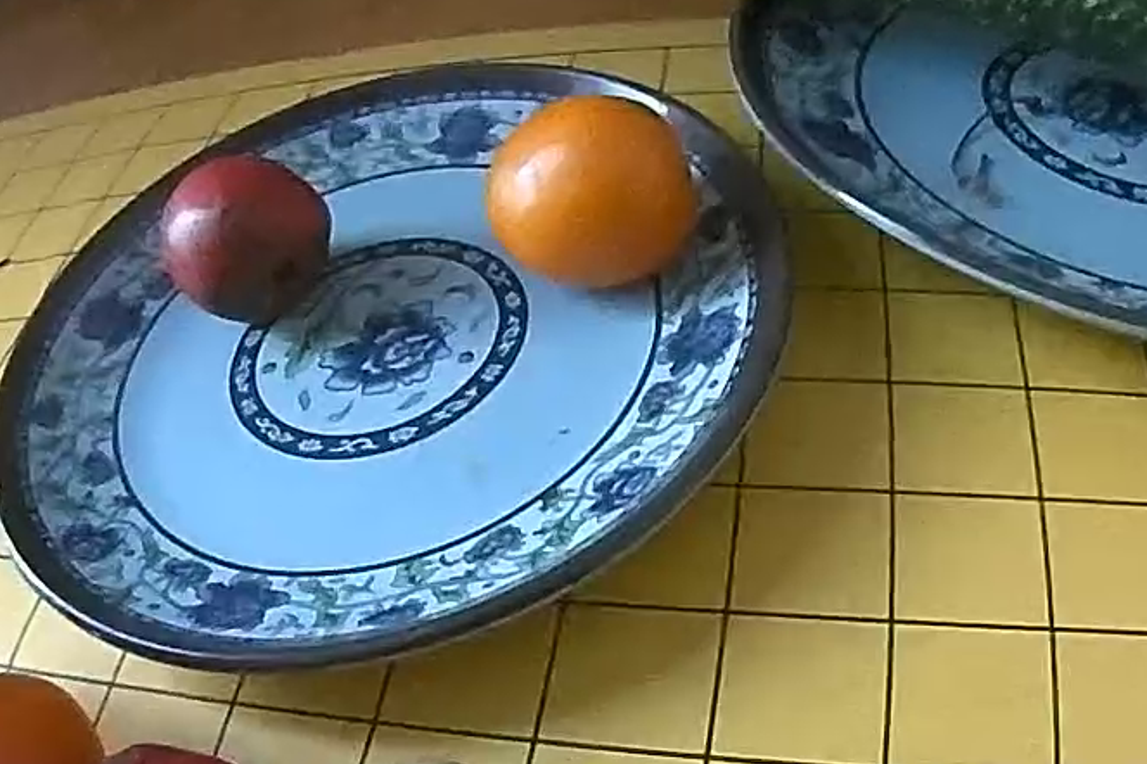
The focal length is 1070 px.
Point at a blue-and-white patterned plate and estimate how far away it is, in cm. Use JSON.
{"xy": [123, 553], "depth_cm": 17.6}
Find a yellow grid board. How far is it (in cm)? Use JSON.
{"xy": [1040, 623], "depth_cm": 13.2}
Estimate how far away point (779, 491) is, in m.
0.16
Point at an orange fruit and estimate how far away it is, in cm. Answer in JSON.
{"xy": [590, 191], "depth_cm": 16.8}
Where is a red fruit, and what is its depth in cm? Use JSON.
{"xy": [248, 237], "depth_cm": 18.8}
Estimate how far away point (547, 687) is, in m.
0.15
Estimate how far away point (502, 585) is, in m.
0.15
